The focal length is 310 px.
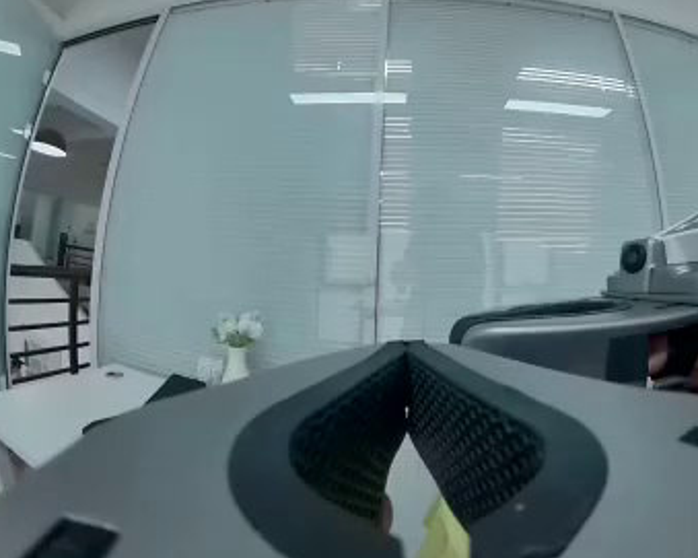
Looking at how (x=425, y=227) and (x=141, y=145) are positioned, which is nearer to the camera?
(x=425, y=227)

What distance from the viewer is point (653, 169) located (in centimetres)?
76.3

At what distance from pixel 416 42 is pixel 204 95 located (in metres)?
0.865

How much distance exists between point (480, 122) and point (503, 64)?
0.892 ft

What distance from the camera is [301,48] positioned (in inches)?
38.62

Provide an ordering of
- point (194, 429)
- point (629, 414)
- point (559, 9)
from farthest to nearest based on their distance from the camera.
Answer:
point (559, 9)
point (194, 429)
point (629, 414)

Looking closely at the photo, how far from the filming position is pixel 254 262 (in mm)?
1051

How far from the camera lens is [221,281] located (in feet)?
3.533

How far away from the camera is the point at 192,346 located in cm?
111.1

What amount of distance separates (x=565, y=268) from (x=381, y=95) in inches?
33.52

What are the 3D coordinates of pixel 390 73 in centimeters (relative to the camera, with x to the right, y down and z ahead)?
(12.8, -71.6, 92.3)

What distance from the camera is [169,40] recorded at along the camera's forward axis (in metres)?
1.088

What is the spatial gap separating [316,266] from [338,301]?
0.131m

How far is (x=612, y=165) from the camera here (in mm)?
798

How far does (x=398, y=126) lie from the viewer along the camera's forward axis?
92.9cm

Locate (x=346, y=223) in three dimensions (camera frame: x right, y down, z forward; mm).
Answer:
(-9, -173, 981)

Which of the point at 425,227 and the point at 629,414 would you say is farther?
the point at 425,227

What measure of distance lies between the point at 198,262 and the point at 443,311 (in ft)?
2.752

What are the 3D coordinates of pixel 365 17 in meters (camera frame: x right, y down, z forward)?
(0.029, -1.000, 0.928)

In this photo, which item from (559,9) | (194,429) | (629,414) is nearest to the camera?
(629,414)

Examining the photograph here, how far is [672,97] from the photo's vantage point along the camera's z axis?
706 millimetres

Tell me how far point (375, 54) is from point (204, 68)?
0.720 metres
